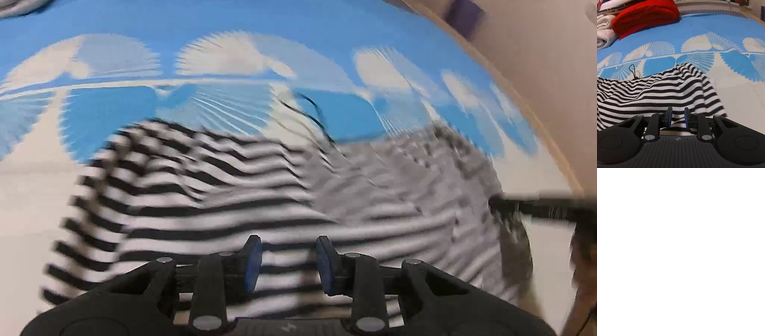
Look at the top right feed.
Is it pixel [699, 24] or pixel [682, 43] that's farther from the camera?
pixel [699, 24]
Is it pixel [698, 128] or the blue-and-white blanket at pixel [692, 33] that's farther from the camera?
the blue-and-white blanket at pixel [692, 33]
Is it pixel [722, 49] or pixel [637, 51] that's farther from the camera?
pixel [637, 51]
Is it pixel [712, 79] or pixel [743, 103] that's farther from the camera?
pixel [712, 79]
